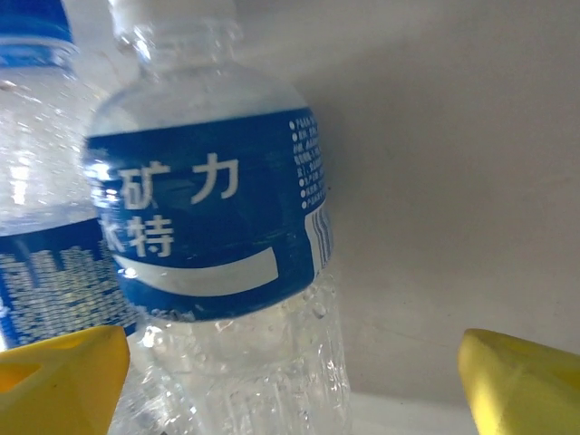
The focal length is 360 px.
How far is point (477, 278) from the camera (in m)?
0.125
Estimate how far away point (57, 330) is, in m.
0.108
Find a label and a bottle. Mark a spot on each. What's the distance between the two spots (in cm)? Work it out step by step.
Label: at (216, 226), depth ≈ 7.7 cm
Bottle: at (204, 171), depth ≈ 7.3 cm
Difference across the image ≈ 1.1 cm
Depth difference = 7.7 - 7.3 = 0.4 cm
Total distance = √(difference across the image² + depth difference²) = √(1.1² + 0.4²) = 1.2 cm
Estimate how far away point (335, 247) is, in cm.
13.5
